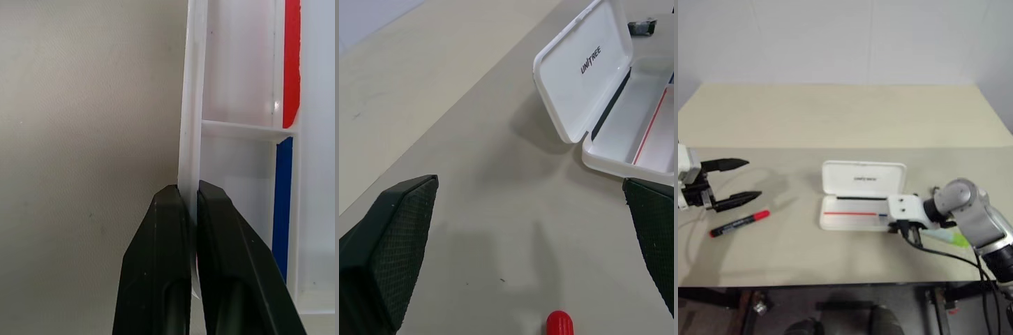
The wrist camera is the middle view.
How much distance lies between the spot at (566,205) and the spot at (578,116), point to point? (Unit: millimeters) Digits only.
88
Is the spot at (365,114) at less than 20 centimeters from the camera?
no
